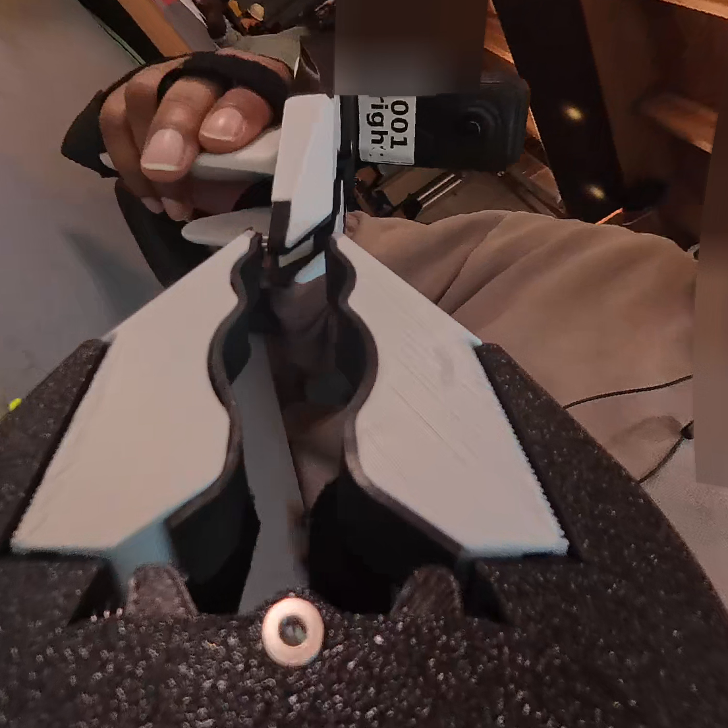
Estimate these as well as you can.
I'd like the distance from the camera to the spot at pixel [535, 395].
0.091m
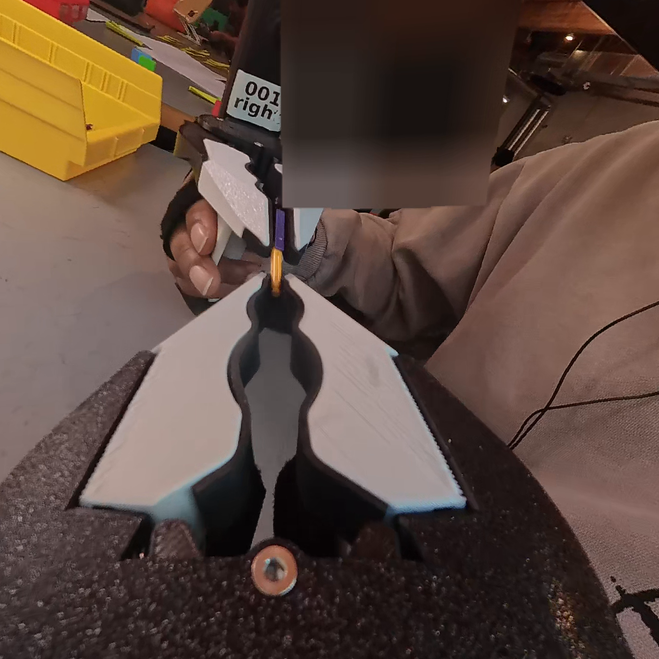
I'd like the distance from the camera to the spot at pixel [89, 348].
0.236m
